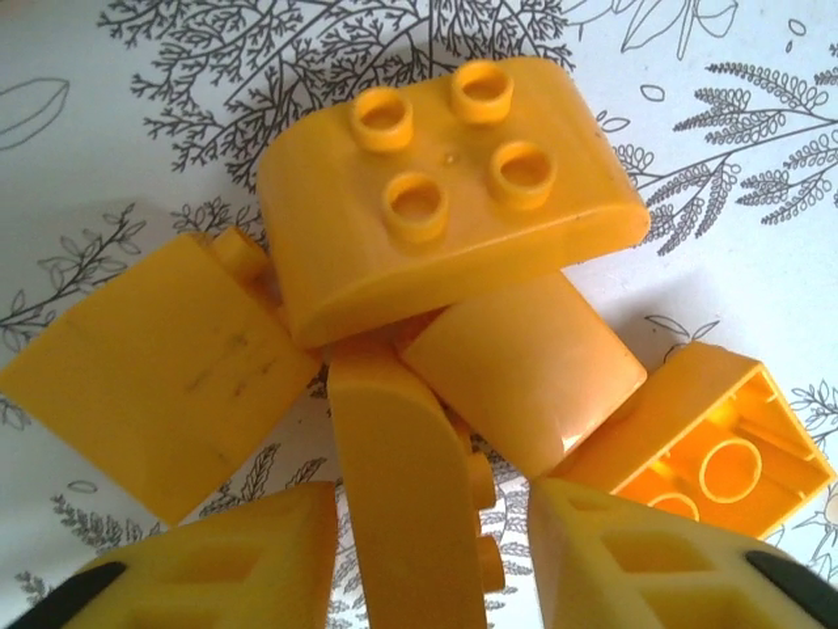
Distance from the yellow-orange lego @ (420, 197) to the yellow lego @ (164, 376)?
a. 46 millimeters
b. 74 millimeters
a. 46 millimeters
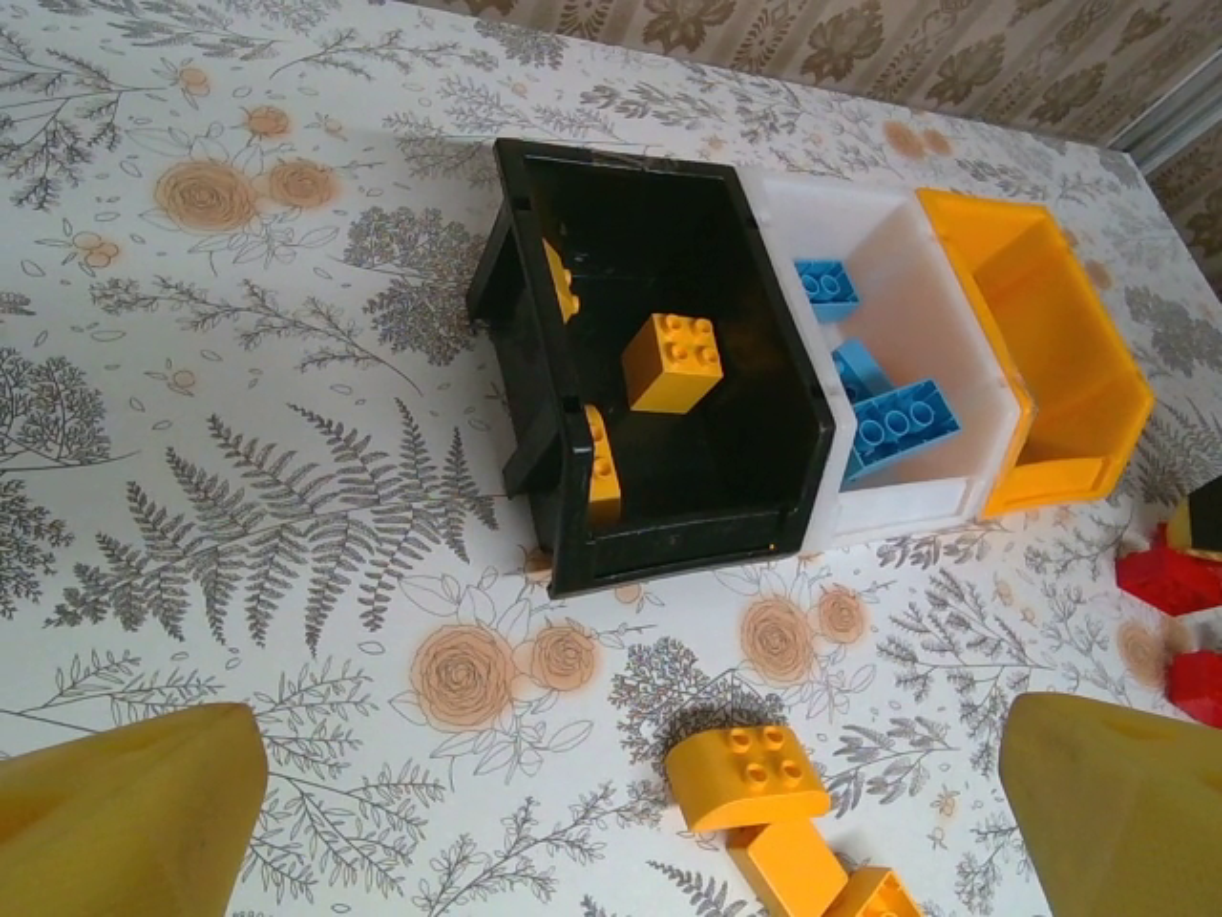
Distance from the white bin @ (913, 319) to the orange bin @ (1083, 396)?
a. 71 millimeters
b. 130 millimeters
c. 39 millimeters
b. 130 millimeters
